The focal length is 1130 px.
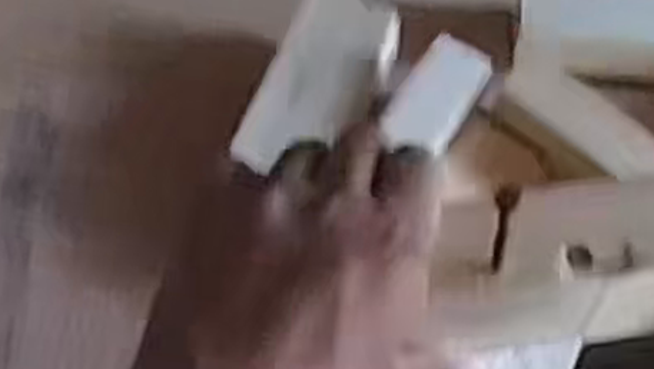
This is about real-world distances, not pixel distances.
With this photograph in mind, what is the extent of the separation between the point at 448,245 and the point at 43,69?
29.9 centimetres

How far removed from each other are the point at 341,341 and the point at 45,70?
0.477 meters

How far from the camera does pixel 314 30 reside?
72.0 centimetres

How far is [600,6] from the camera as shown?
804 millimetres

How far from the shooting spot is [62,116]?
0.744 m

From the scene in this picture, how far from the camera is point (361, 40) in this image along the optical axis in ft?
2.368

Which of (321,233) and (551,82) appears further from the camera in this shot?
(551,82)

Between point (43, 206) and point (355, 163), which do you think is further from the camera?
point (43, 206)

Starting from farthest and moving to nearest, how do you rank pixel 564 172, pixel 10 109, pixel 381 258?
pixel 10 109 > pixel 564 172 > pixel 381 258

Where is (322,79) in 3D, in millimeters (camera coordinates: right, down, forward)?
(-3, -65, 707)

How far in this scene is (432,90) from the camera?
0.693 metres

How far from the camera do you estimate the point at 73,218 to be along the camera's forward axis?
0.714 metres

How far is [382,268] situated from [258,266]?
0.127ft

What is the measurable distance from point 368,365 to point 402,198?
0.055 meters

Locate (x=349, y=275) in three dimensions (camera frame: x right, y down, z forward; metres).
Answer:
(0.007, 0.028, 0.343)

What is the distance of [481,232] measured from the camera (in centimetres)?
66.3

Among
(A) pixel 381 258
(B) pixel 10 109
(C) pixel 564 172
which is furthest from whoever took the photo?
(B) pixel 10 109

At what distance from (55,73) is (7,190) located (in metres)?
0.091

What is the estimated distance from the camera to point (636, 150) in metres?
0.666

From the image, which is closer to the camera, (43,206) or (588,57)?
(43,206)

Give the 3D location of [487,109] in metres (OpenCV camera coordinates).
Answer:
(0.100, -0.047, 0.713)

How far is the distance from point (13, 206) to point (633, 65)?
429 mm

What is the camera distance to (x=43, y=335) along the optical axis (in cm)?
67.8
